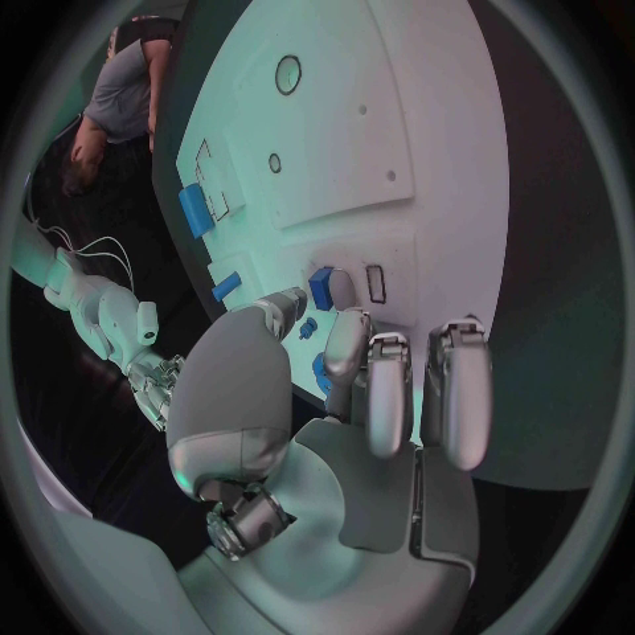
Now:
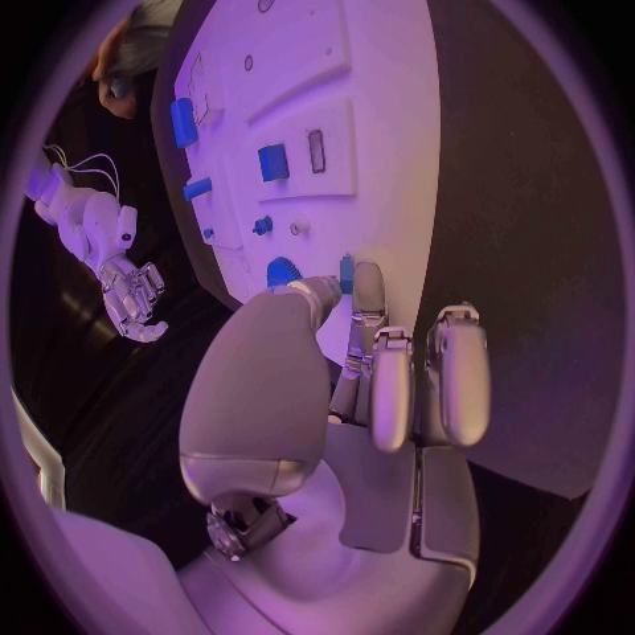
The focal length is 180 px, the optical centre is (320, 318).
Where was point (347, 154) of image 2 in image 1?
[410, 293]
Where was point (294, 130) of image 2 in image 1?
[348, 258]
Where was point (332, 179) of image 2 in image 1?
[393, 311]
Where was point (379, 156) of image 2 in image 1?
[441, 294]
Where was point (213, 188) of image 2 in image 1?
[242, 283]
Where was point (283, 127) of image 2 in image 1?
[333, 250]
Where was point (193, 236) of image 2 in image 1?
[216, 308]
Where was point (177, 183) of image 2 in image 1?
[193, 258]
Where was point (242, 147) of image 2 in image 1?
[276, 251]
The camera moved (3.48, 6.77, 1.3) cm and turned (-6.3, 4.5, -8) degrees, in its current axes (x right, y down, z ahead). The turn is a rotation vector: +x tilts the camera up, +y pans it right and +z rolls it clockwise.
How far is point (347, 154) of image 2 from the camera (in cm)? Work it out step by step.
Match in image 1: (410, 293)
Lens distortion: too large to triangulate
Estimated depth ~ 9.8 cm
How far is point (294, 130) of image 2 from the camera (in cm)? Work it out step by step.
Match in image 1: (348, 258)
Lens distortion: too large to triangulate
Estimated depth ~ 10.6 cm
